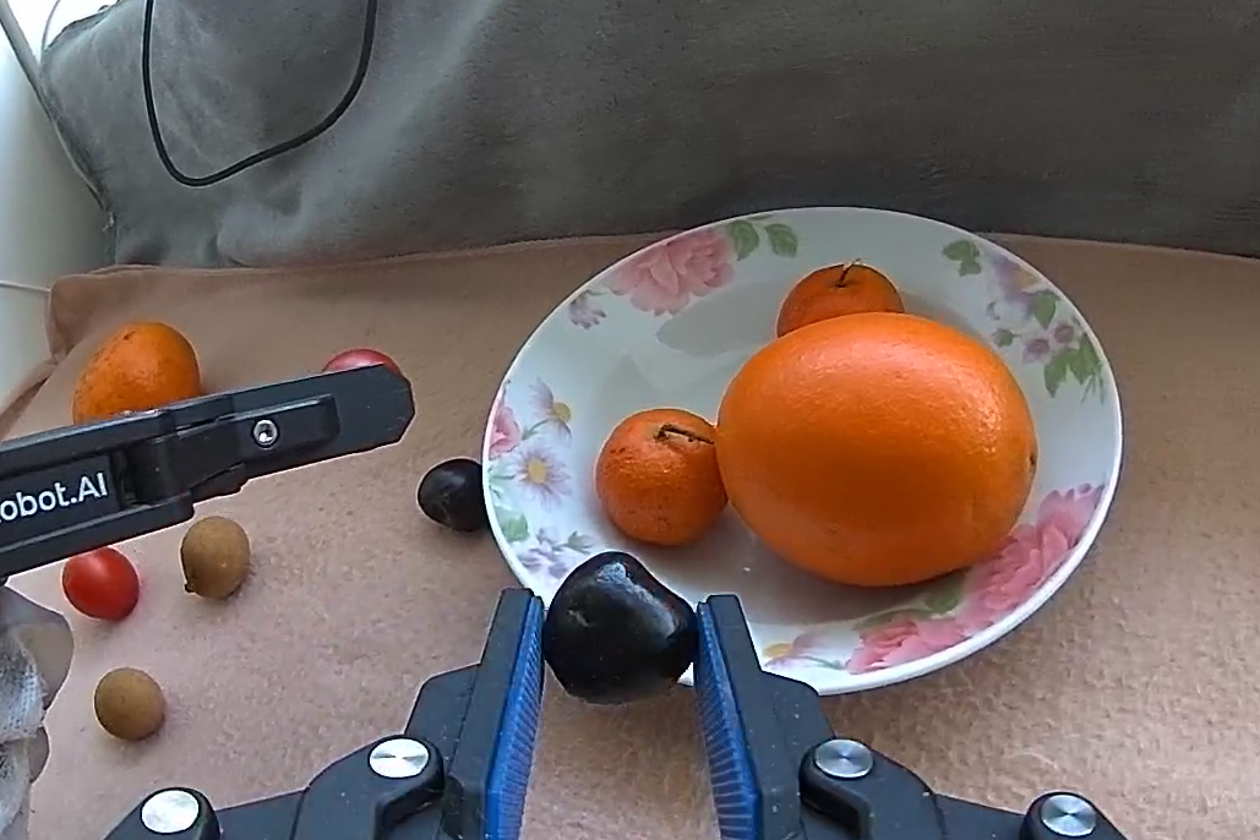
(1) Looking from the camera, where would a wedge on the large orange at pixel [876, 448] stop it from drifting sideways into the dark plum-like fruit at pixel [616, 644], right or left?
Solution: Left.
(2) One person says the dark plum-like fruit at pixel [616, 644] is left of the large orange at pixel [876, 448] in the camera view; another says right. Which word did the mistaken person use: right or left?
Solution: Right.
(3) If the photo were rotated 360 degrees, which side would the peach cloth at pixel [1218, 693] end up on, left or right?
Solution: Right.
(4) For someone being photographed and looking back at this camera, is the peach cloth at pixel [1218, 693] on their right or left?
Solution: Left.
